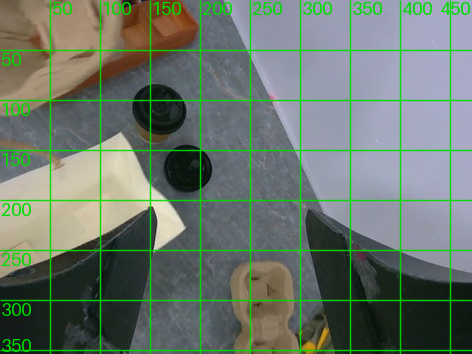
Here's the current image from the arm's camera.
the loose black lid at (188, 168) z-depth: 56.0 cm
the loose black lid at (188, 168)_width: 9.1 cm
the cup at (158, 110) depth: 47.1 cm
